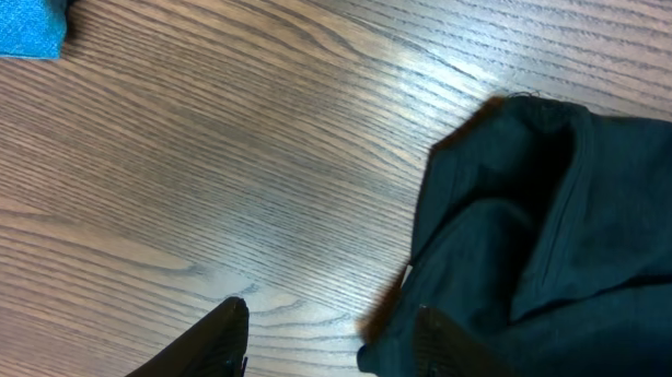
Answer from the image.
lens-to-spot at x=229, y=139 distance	196mm
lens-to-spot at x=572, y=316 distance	213mm
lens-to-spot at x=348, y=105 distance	189mm
